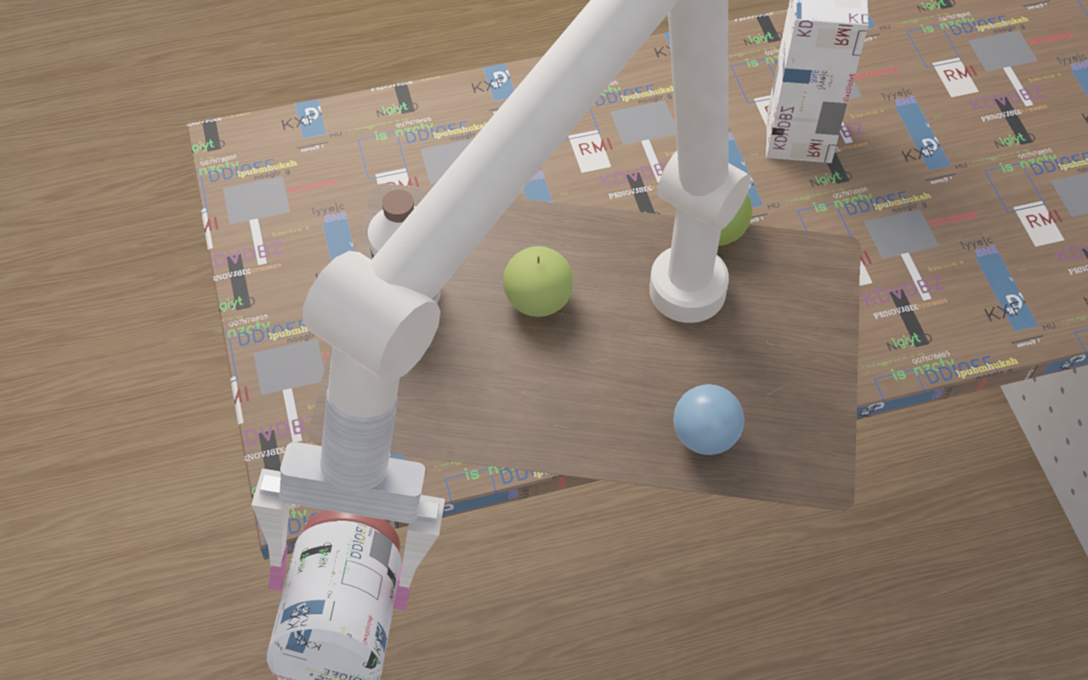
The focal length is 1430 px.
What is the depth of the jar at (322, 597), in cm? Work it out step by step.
Actual size ≈ 8.4 cm
Edge pixels: (283, 590), (392, 610)
Size in the image = sqrt((392 - 283)^2 + (610 - 590)^2) = 111 px
Distance from the camera = focal length * actual size / size in the image = 1430 * 8.4 / 111 = 108.2 cm
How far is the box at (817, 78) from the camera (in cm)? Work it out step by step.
Actual size ≈ 7.9 cm
Edge pixels: (776, 70), (851, 85)
Size in the image = sqrt((851 - 776)^2 + (85 - 70)^2) = 76 px
Distance from the camera = focal length * actual size / size in the image = 1430 * 7.9 / 76 = 148.6 cm
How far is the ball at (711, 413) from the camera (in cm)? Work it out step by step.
Actual size ≈ 6.5 cm
Edge pixels: (687, 447), (729, 391)
Size in the image = sqrt((729 - 687)^2 + (447 - 391)^2) = 70 px
Distance from the camera = focal length * actual size / size in the image = 1430 * 6.5 / 70 = 132.8 cm
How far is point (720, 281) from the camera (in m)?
1.449
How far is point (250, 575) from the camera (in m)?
2.182
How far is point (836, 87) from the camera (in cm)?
148.2
